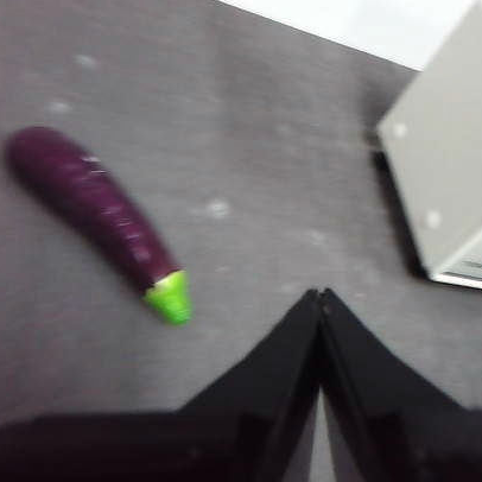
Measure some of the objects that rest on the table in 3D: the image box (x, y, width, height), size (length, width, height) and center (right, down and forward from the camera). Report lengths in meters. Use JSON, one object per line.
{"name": "purple eggplant", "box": [6, 127, 185, 196], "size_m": [0.164, 0.030, 0.040], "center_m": [-0.089, -0.013, 0.375]}

